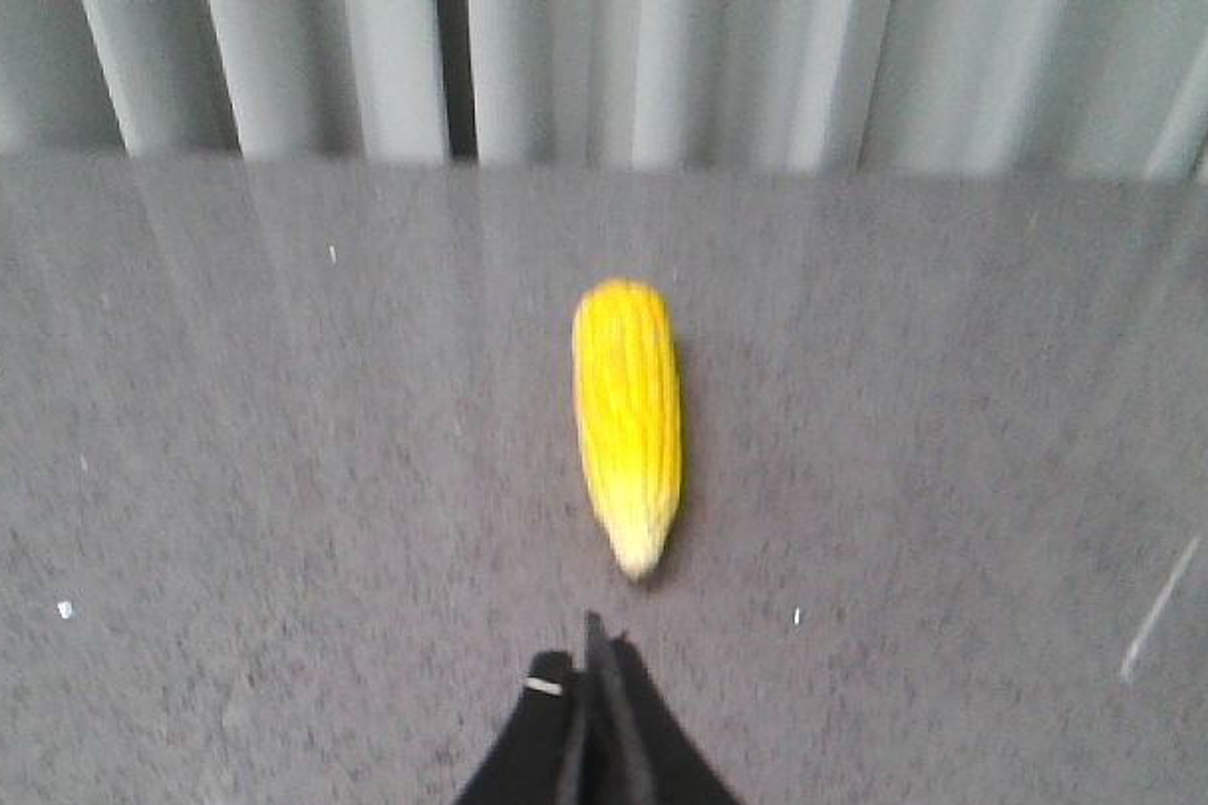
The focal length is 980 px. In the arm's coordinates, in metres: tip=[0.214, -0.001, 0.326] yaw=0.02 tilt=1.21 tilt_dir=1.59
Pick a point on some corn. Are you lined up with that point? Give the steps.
Corn: pixel (624, 352)
Spot straight below the gripper: below the image
Error right in the image ≈ 0.018 m
Error up in the image ≈ 0.311 m
Image right, in the arm's axes = (cos(yaw), sin(yaw)) = (cos(0.02), sin(0.02)) = (1.000, 0.020)
Image up, in the arm's axes = (-sin(yaw), cos(yaw)) = (-0.020, 1.000)
Move = error right × image right + error up × image up = 0.018 × (1.000, 0.020) + 0.311 × (-0.020, 1.000) = (0.012, 0.311) m
New position = tip + move = (0.214, -0.001) + (0.012, 0.311) = (0.226, 0.310) m
Length of the move = √(0.012² + 0.311²) = 0.311 m
Lined up (within 0.02 m)? 0.311 ≥ 0.02, so no
